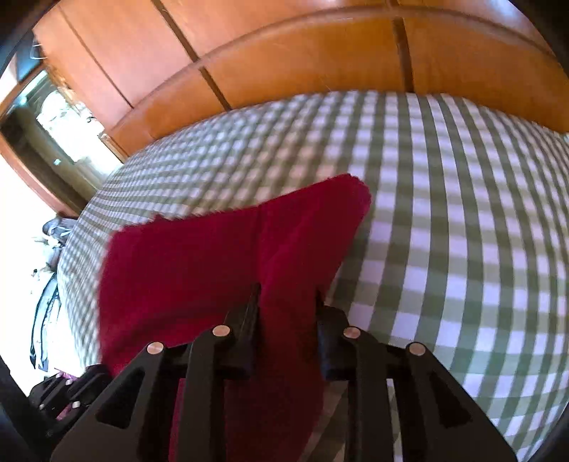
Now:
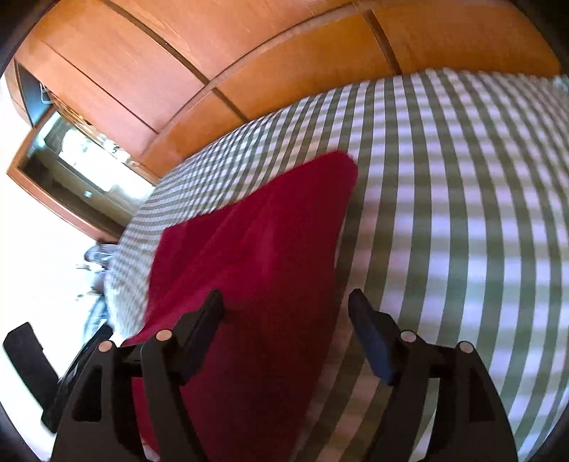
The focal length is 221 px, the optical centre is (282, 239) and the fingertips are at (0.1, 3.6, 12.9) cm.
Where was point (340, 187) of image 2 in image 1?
[350, 217]
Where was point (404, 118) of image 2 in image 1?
[420, 145]
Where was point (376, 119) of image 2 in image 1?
[387, 139]
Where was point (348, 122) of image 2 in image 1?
[352, 134]
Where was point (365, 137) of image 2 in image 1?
[373, 156]
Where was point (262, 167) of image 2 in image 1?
[237, 166]
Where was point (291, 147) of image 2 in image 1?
[276, 149]
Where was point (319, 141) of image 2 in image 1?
[315, 148]
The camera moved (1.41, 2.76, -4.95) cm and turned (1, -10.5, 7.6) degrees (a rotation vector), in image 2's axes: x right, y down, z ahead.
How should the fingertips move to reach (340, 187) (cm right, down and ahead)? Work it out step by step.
Same point in image 1: (350, 217)
Lens distortion: small
Without the rotation = (350, 217) rotated by (-1, 10.5, -7.6) degrees = (394, 207)
Shift in x = 394 - 340 = 54 px
Pixels from centre = 394 - 282 = 112 px
Depth = (focal length * move right - pixels from centre * move ahead) / shift = (221 * 1.41 - 112 * (-4.95)) / 54 = (311.61 - (-554.4)) / 54 = 866.01 / 54 = 16.0 cm
Right of the camera: about 4.4 cm
Down from the camera: about -3.9 cm
Offset = (right, down, depth) - fingertips = (4.4, -3.9, 16.0) - (0.1, 3.6, 12.9) = (4.3, -7.5, 3.1) cm
Between the fingers? no
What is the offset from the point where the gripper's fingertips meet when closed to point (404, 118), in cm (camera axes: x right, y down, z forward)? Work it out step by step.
Same point in image 1: (420, 145)
Lens distortion: noticeable, but triangulation still works here
Without the rotation = (420, 145) rotated by (-1, 10.5, -7.6) degrees = (466, 114)
Shift in x = 466 - 404 = 62 px
Pixels from centre = 466 - 282 = 184 px
Depth = (focal length * move right - pixels from centre * move ahead) / shift = (221 * 1.41 - 184 * (-4.95)) / 62 = (311.61 - (-910.8)) / 62 = 1222.41 / 62 = 19.7 cm
Right of the camera: about 13.9 cm
Down from the camera: about -13.8 cm
Offset = (right, down, depth) - fingertips = (13.9, -13.8, 19.7) - (0.1, 3.6, 12.9) = (13.8, -17.4, 6.8) cm
Between the fingers? no
